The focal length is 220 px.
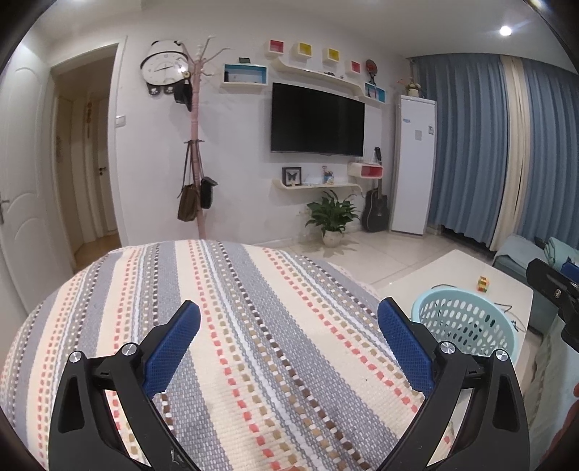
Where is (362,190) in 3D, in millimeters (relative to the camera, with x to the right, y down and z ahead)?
(841, -571, 2498)

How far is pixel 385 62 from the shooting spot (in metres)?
2.03

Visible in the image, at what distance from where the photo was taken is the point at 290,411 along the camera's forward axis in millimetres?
154

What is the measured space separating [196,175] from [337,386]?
4.885 feet

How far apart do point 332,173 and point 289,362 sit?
7.179ft

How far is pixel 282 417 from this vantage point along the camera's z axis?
14.8 centimetres

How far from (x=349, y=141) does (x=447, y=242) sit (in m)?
1.76

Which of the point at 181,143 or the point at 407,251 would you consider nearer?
the point at 181,143

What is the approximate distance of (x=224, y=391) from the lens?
0.544 ft

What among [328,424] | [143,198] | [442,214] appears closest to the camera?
[328,424]

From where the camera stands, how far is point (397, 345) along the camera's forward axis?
0.277 feet

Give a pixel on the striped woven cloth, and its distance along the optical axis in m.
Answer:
(235,308), 0.273 m

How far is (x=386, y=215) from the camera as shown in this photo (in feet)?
8.72

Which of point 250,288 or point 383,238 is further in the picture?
point 383,238

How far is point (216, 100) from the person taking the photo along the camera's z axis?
1460 mm

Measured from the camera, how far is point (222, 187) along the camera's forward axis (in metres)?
1.74

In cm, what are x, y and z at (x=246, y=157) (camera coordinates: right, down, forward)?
(-36.4, -67.6, 174.0)

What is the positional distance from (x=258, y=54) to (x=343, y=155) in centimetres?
130.6
